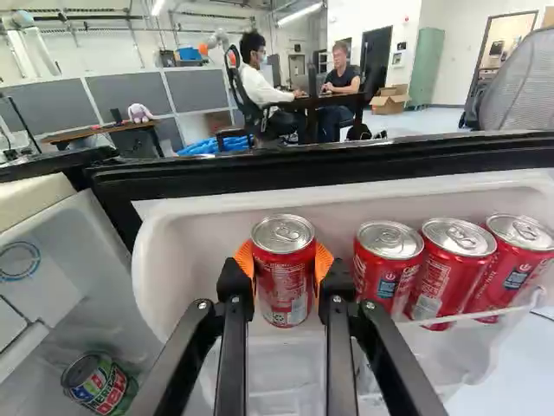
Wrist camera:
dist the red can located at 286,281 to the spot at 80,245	21.4 cm
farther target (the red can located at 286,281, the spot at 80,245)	The spot at 80,245
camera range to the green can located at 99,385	29.2 cm
